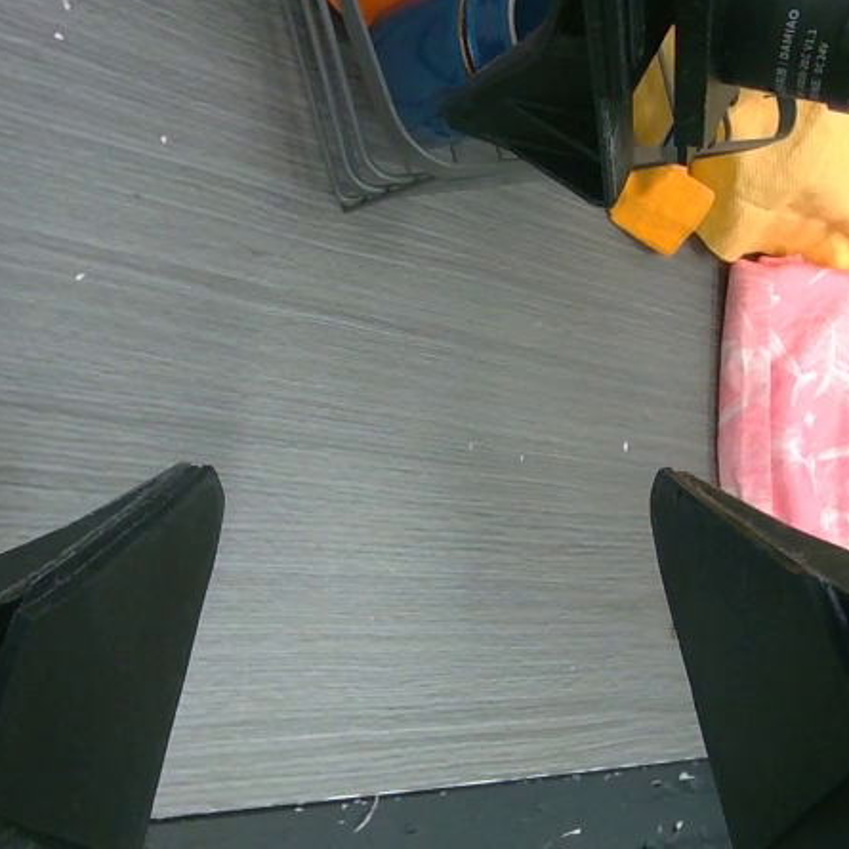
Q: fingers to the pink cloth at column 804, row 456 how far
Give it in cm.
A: Around 41.1cm, I'd say.
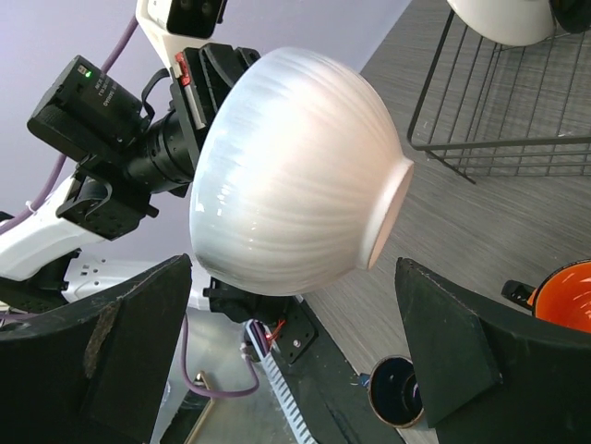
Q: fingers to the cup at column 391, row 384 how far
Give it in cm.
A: Around 28.5cm, I'd say.
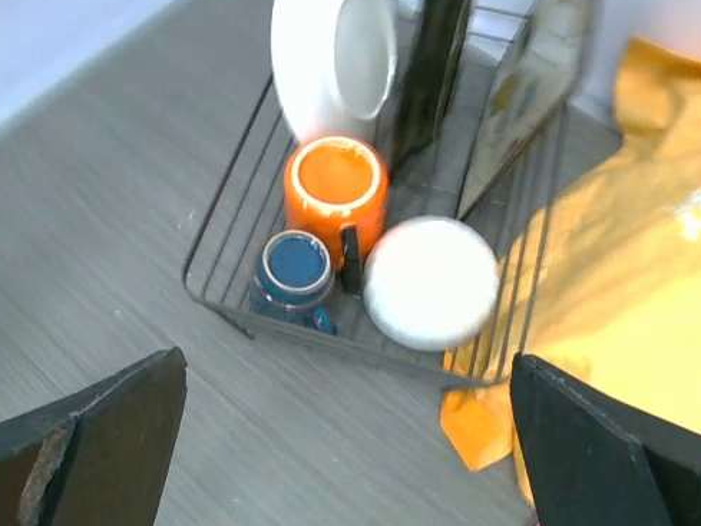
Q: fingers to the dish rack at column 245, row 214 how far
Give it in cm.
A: Around 43.6cm, I'd say.
